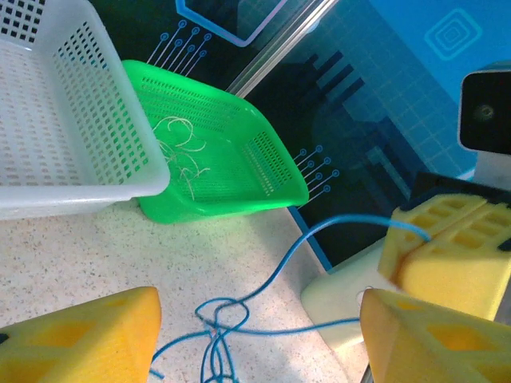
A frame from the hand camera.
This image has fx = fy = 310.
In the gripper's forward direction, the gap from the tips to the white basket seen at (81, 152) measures 12.2 inches.
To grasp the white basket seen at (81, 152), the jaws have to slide left.
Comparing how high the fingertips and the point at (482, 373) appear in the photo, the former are higher.
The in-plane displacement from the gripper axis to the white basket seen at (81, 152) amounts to 9.2 inches left and 2.5 inches down.
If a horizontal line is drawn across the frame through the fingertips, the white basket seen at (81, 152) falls above it.
